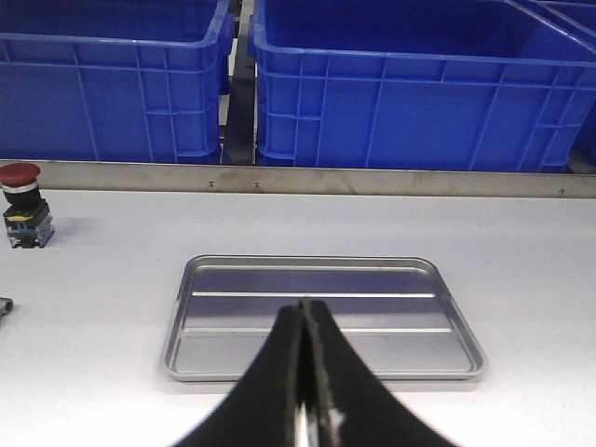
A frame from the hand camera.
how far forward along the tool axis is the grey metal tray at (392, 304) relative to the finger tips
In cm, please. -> 24.8cm.
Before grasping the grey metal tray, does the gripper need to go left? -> No.
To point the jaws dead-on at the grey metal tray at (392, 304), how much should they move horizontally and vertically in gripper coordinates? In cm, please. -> Right 7.9cm; down 14.4cm.
